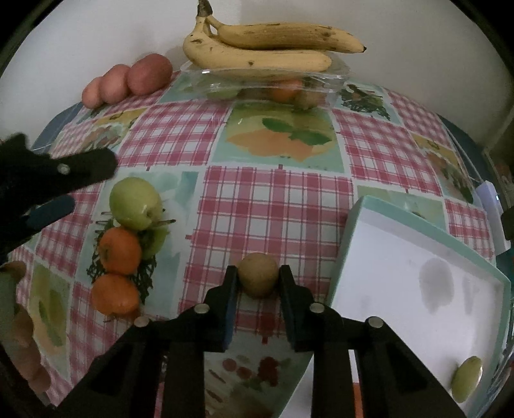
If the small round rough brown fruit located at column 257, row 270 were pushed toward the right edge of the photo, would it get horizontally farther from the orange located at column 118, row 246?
Yes.
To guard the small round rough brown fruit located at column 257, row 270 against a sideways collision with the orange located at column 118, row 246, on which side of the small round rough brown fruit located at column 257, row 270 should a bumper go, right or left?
Left.
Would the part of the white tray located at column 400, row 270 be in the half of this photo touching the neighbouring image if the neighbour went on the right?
Yes.
